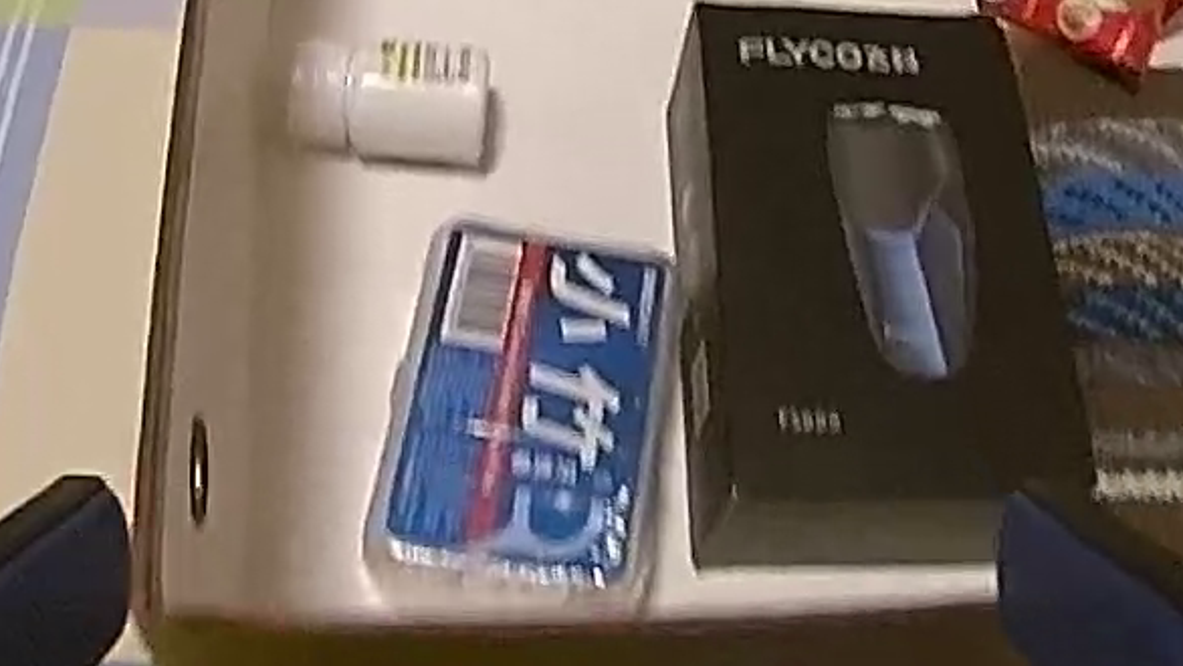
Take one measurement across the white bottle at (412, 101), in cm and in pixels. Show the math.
Physical size ≈ 4.9 cm
Opposite edges: (290, 90), (491, 109)
Size in the image = √((491 - 290)² + (109 - 90)²) = 202 px
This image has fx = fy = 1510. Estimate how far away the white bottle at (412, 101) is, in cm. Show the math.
Depth = focal length · physical size / size in the image = 1510 · 4.9 / 202 = 36.6 cm
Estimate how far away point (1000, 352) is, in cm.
30.6
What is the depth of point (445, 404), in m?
0.303
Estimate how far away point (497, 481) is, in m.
0.294
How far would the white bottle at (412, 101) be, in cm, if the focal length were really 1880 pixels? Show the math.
Depth = focal length · physical size / size in the image = 1880 · 4.9 / 202 = 45.6 cm
